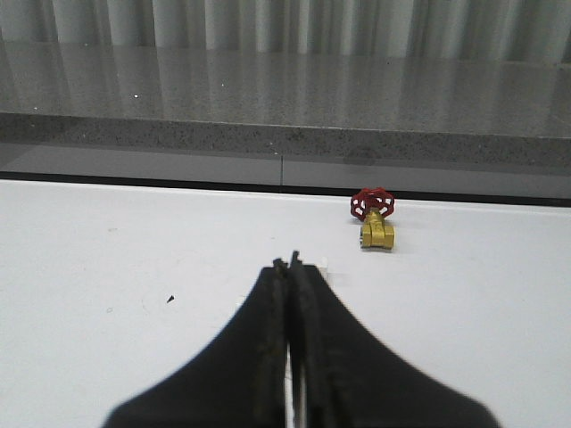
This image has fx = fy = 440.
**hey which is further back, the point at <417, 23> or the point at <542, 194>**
The point at <417, 23>

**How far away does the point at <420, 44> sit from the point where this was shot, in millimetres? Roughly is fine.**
Around 1072 millimetres

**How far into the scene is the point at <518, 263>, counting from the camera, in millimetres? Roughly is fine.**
Around 460 millimetres

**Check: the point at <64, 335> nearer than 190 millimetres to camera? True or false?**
False

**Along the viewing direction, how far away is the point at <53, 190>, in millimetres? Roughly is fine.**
Around 592 millimetres

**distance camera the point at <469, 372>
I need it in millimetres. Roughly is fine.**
Around 331 millimetres

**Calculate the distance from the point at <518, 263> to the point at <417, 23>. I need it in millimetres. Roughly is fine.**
Around 751 millimetres

